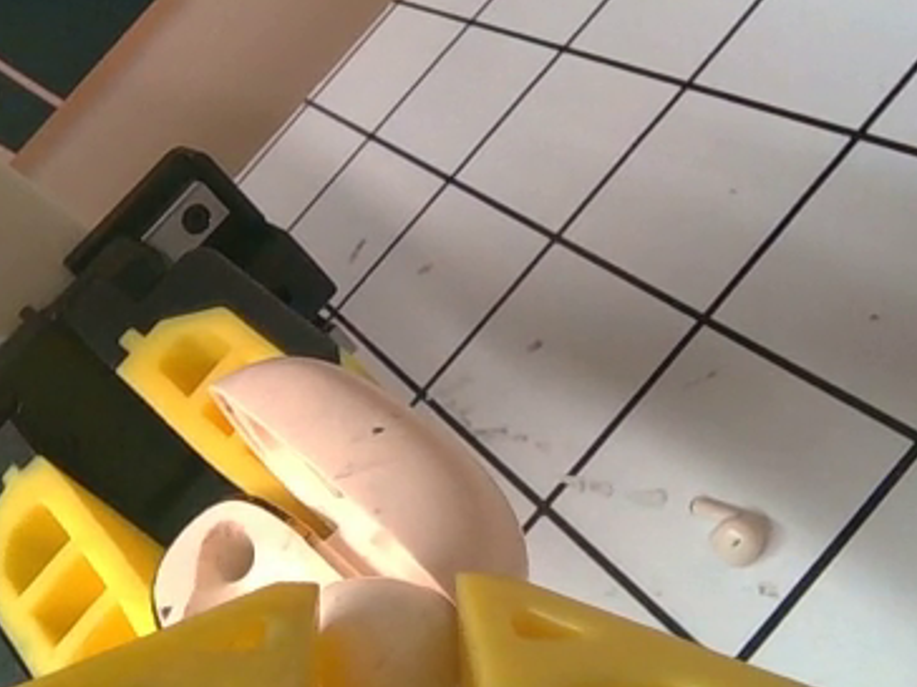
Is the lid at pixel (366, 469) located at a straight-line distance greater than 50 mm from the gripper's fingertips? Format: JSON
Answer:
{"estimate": false}
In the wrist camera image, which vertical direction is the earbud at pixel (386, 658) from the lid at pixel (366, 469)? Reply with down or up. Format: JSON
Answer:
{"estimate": "down"}
